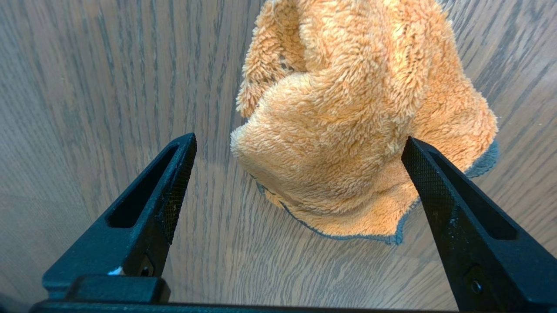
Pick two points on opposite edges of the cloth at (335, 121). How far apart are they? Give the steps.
Real size ≈ 11.7 cm
Opposite edges: (246, 121), (496, 121)
Size in pixels = 496 - 246 = 250 px
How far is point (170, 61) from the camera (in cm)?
14.8
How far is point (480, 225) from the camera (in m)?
0.07
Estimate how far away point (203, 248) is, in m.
0.25
